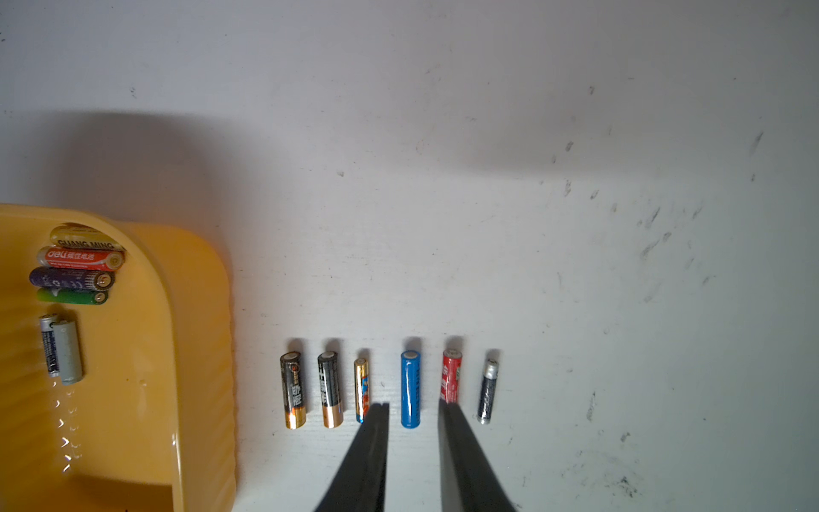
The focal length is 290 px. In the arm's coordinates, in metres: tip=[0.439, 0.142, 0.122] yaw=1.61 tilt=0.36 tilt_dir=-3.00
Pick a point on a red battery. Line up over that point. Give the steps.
Red battery: pixel (450, 374)
Spot straight below the gripper: (415, 315)
Offset right in the picture ≈ 0.024 m
Offset up in the picture ≈ -0.034 m
Picture right, in the arm's axes = (cos(yaw), sin(yaw)) = (cos(1.61), sin(1.61)) = (-0.039, 0.999)
Picture up, in the arm's axes = (-sin(yaw), cos(yaw)) = (-0.999, -0.039)
Move = offset right × picture right + offset up × picture up = 0.024 × (-0.039, 0.999) + (-0.034) × (-0.999, -0.039) = (0.033, 0.025) m
Target = tip + move = (0.439, 0.142) + (0.033, 0.025) = (0.472, 0.167) m
Distance to move = √(0.033² + 0.025²) = 0.041 m
Lined up before moving (within 0.02 m)? 0.041 ≥ 0.02, so no
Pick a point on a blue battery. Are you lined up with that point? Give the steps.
Blue battery: pixel (410, 358)
Spot straight below the gripper: (415, 315)
Offset right in the picture ≈ -0.003 m
Offset up in the picture ≈ -0.025 m
Picture right, in the arm's axes = (cos(yaw), sin(yaw)) = (cos(1.61), sin(1.61)) = (-0.039, 0.999)
Picture up, in the arm's axes = (-sin(yaw), cos(yaw)) = (-0.999, -0.039)
Move = offset right × picture right + offset up × picture up = -0.003 × (-0.039, 0.999) + (-0.025) × (-0.999, -0.039) = (0.025, -0.002) m
Target = tip + move = (0.439, 0.142) + (0.025, -0.002) = (0.464, 0.140) m
Distance to move = √(0.025² + (-0.002)²) = 0.025 m
Lined up (within 0.02 m)? 0.025 ≥ 0.02, so no
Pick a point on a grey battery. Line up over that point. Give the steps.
Grey battery: pixel (66, 342)
Spot straight below the gripper: (415, 315)
Offset right in the picture ≈ -0.248 m
Offset up in the picture ≈ -0.021 m
Picture right, in the arm's axes = (cos(yaw), sin(yaw)) = (cos(1.61), sin(1.61)) = (-0.039, 0.999)
Picture up, in the arm's axes = (-sin(yaw), cos(yaw)) = (-0.999, -0.039)
Move = offset right × picture right + offset up × picture up = -0.248 × (-0.039, 0.999) + (-0.021) × (-0.999, -0.039) = (0.031, -0.247) m
Target = tip + move = (0.439, 0.142) + (0.031, -0.247) = (0.470, -0.105) m
Distance to move = √(0.031² + (-0.247)²) = 0.249 m
Lined up before moving (within 0.02 m)? 0.249 ≥ 0.02, so no
